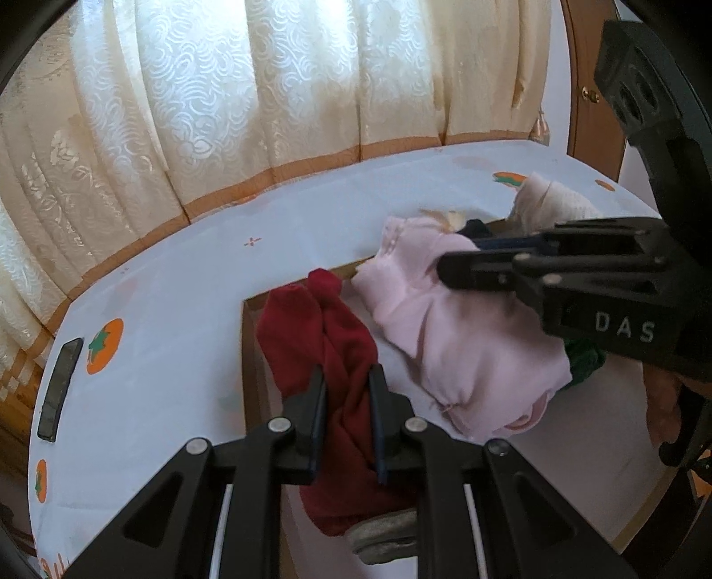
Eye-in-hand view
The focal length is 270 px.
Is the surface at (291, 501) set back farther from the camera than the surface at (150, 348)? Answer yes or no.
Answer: No.
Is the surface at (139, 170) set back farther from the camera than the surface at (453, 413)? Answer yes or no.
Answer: Yes.
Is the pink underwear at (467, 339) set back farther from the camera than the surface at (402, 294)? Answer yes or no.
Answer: No.
